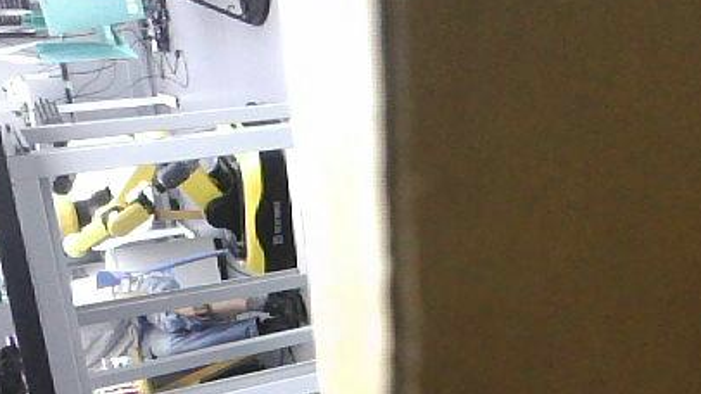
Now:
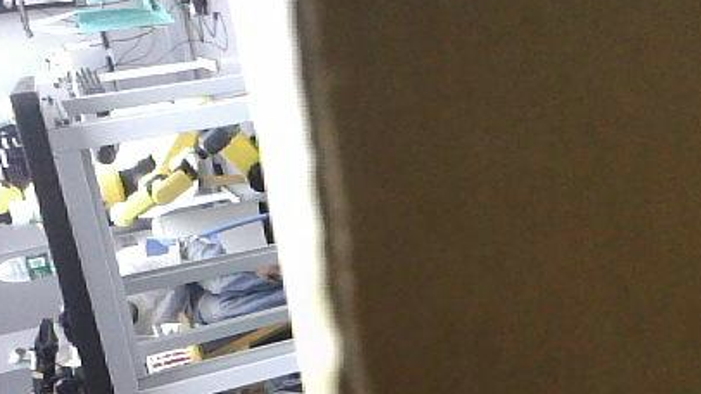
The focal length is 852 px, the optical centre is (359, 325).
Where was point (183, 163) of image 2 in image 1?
[141, 196]
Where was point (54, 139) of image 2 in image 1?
[13, 166]
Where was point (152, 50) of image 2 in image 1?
[112, 84]
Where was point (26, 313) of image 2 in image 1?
out of view
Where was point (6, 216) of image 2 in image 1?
out of view
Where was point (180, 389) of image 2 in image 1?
out of view
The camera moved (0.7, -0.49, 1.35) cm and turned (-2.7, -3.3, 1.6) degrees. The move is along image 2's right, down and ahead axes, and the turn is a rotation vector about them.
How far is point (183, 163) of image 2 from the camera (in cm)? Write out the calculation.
Match in image 1: (141, 196)
Lens distortion: small
Without the rotation = (141, 196) rotated by (2.7, 3.3, -1.6) degrees = (187, 162)
Disparity in x = 187 − 183 = 4 px, too small to triangulate
Depth by eye ≈ 331.1 cm
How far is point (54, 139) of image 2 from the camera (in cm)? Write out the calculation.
Match in image 1: (13, 166)
Lens distortion: small
Without the rotation = (13, 166) rotated by (2.7, 3.3, -1.6) degrees = (61, 137)
Disparity in x = 61 − 54 = 7 px, too small to triangulate
Depth by eye ≈ 162.9 cm
